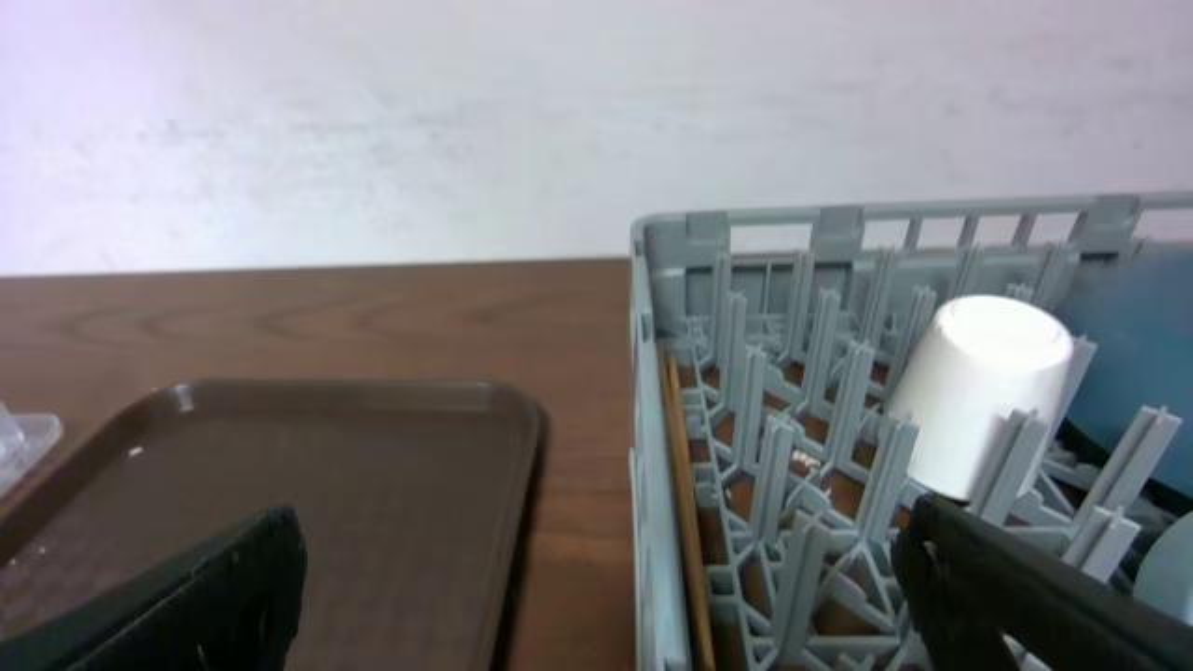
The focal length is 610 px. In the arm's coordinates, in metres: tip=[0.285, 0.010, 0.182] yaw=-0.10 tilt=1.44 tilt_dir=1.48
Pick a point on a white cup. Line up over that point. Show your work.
White cup: pixel (988, 366)
Going straight down, the gripper lands: below the picture
Error right in the picture ≈ 0.170 m
Error up in the picture ≈ 0.160 m
Picture right, in the arm's axes = (cos(yaw), sin(yaw)) = (cos(-0.10), sin(-0.10)) = (0.995, -0.100)
Picture up, in the arm's axes = (-sin(yaw), cos(yaw)) = (0.100, 0.995)
Move = error right × picture right + error up × picture up = 0.170 × (0.995, -0.100) + 0.160 × (0.100, 0.995) = (0.185, 0.142) m
Goal = tip + move = (0.285, 0.010) + (0.185, 0.142) = (0.470, 0.152) m
Length of the move = √(0.185² + 0.142²) = 0.233 m
Lined up before moving (within 0.02 m)? 0.233 ≥ 0.02, so no
